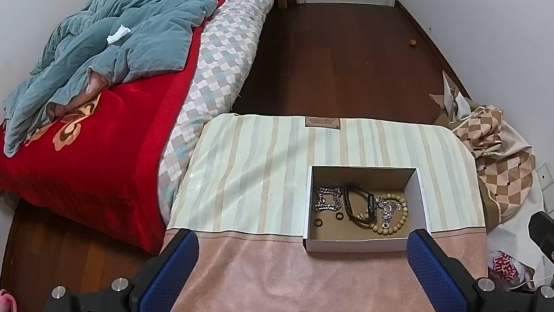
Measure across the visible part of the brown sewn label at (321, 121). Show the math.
Real size ~ 7.4 cm
Opposite edges: (305, 121), (340, 123)
Apparent size = sqrt((340 - 305)**2 + (123 - 121)**2) = 35 px
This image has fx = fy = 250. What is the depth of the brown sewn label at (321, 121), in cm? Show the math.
Distance from the camera = focal length * real size / apparent size = 250 * 7.4 / 35 = 52.9 cm
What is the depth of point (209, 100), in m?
0.595
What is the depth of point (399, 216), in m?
0.411
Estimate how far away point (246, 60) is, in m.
0.752
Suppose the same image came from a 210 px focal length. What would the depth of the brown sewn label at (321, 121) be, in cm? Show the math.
Distance from the camera = focal length * real size / apparent size = 210 * 7.4 / 35 = 44.4 cm
